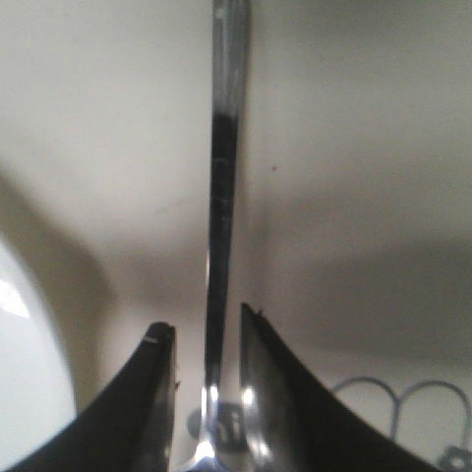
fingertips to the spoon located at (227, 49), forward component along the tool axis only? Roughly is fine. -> 0.05 meters
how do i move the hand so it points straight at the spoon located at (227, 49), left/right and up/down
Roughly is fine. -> right 0.00 meters; up 0.07 meters
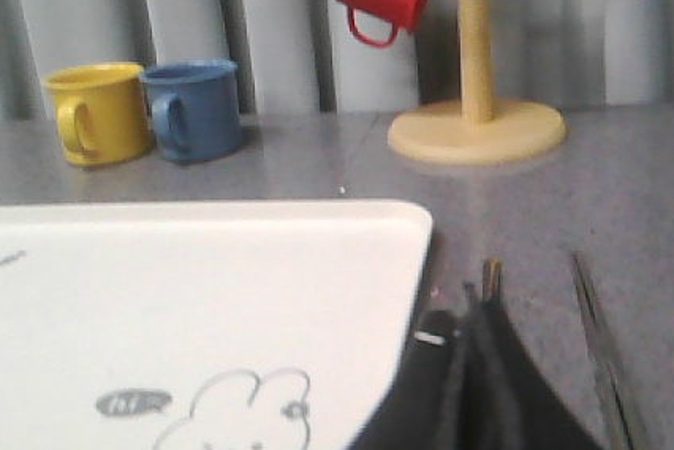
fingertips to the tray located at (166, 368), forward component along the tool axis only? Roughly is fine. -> 0.19 meters
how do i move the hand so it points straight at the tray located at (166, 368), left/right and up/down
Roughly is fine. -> left 0.13 meters; down 0.14 meters
